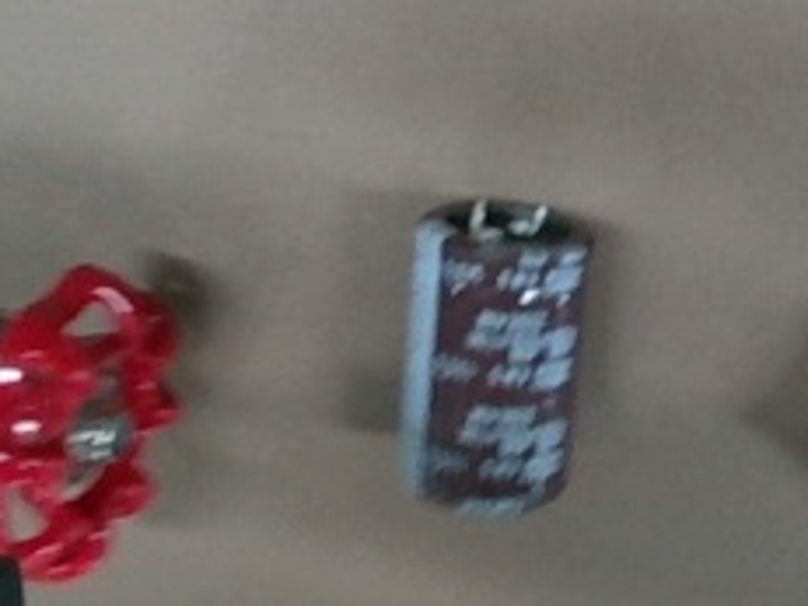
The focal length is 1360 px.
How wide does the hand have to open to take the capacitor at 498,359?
2.8 cm
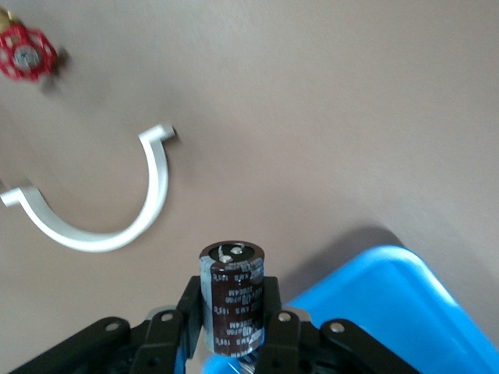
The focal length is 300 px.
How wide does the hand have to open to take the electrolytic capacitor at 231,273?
2.6 cm
